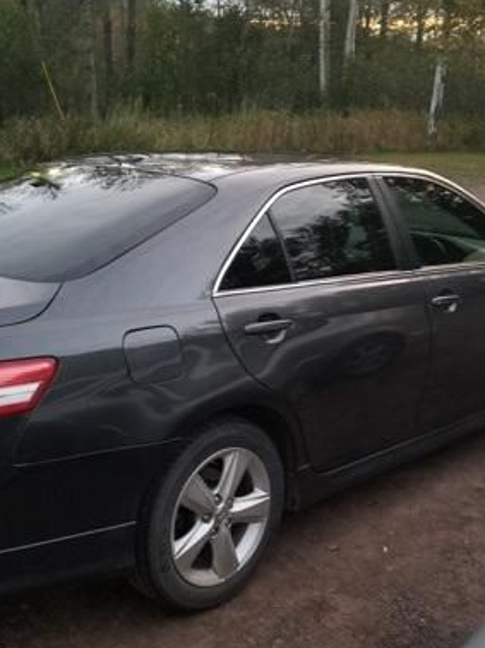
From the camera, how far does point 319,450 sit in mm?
3268

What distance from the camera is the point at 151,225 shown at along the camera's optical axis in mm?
2915

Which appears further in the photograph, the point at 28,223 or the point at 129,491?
the point at 28,223

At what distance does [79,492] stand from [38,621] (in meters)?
0.70

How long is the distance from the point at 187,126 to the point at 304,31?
55.2ft

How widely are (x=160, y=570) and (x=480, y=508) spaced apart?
69.0 inches

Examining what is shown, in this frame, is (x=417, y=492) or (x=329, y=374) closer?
(x=329, y=374)

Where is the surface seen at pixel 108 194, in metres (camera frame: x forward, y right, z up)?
(3.20, -0.50, 0.49)

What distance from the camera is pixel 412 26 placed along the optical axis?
3249 centimetres

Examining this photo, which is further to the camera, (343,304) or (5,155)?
(5,155)

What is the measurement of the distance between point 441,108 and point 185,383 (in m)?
26.4

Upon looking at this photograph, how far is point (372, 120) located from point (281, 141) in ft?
14.4

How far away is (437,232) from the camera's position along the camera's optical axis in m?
3.96

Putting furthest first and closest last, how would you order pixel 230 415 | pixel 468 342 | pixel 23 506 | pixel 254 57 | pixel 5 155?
pixel 254 57, pixel 5 155, pixel 468 342, pixel 230 415, pixel 23 506

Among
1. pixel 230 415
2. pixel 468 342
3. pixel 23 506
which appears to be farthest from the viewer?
pixel 468 342

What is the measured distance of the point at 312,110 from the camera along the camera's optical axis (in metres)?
26.5

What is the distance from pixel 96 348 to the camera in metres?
2.51

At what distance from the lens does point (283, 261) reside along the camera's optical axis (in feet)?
10.5

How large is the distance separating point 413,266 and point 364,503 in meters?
1.11

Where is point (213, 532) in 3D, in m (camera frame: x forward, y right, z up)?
(2.90, -0.10, -0.73)

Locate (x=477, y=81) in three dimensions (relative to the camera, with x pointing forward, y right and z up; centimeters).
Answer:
(2839, 787, 810)

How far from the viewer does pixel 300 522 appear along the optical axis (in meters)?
3.67

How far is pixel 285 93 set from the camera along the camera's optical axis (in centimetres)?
2930
